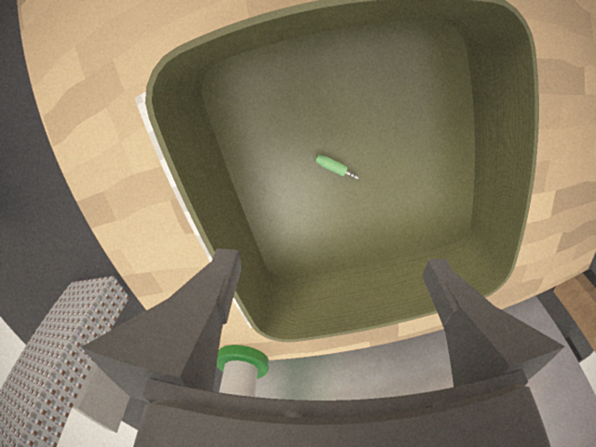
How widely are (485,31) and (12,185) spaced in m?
1.93

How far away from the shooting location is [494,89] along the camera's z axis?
0.512 feet

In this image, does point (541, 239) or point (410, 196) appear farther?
point (541, 239)

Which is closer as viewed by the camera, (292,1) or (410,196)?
(292,1)

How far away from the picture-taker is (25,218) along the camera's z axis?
996 millimetres

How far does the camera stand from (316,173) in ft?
0.78

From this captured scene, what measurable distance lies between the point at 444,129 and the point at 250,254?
218mm

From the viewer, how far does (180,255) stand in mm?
295

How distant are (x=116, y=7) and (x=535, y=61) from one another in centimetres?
34.3

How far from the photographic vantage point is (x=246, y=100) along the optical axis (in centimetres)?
20.4

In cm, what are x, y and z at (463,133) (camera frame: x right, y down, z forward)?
(15.7, -8.5, 21.1)

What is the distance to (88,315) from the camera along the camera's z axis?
0.93 meters

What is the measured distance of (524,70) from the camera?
11.2 centimetres

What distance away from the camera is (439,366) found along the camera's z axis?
1.610 feet

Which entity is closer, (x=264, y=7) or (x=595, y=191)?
(x=264, y=7)

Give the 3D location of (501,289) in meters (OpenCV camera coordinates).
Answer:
(0.317, 0.102, 0.324)

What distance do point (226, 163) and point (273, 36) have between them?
0.12 m
